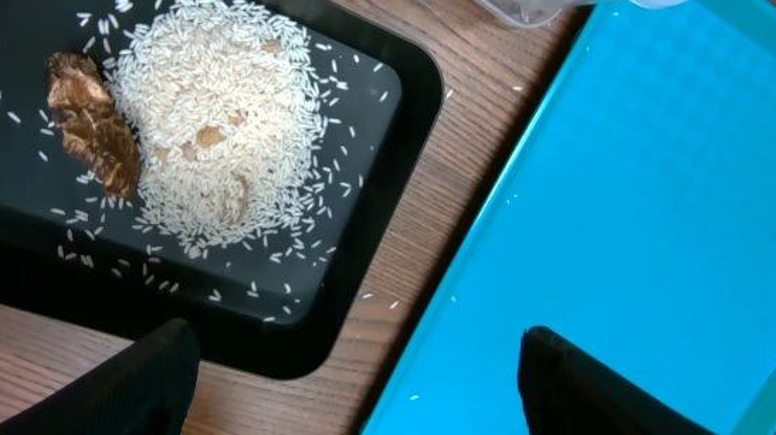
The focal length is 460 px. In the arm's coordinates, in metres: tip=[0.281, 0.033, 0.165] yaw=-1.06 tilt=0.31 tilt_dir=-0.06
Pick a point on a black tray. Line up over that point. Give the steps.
Black tray: pixel (0, 265)
Going straight down, the gripper lands at: (306, 183)
Error right in the image ≈ -0.160 m
Error up in the image ≈ -0.041 m
Image right, in the arm's axes = (cos(yaw), sin(yaw)) = (cos(-1.06), sin(-1.06)) = (0.489, -0.872)
Image up, in the arm's axes = (-sin(yaw), cos(yaw)) = (0.872, 0.489)
Move = error right × image right + error up × image up = -0.160 × (0.489, -0.872) + (-0.041) × (0.872, 0.489) = (-0.114, 0.119) m
Target = tip + move = (0.281, 0.033) + (-0.114, 0.119) = (0.167, 0.152) m
Length of the move = √((-0.114)² + 0.119²) = 0.165 m
Lined up to begin with (within 0.02 m)? 0.165 ≥ 0.02, so no
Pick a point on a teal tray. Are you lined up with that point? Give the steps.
Teal tray: pixel (637, 248)
Going straight down, the gripper lands at: (306, 183)
Error right in the image ≈ 0.219 m
Error up in the image ≈ -0.049 m
Image right, in the arm's axes = (cos(yaw), sin(yaw)) = (cos(-1.06), sin(-1.06)) = (0.489, -0.872)
Image up, in the arm's axes = (-sin(yaw), cos(yaw)) = (0.872, 0.489)
Move = error right × image right + error up × image up = 0.219 × (0.489, -0.872) + (-0.049) × (0.872, 0.489) = (0.064, -0.215) m
Target = tip + move = (0.281, 0.033) + (0.064, -0.215) = (0.345, -0.182) m
Length of the move = √(0.064² + (-0.215)²) = 0.224 m
Lined up (within 0.02 m)? 0.224 ≥ 0.02, so no
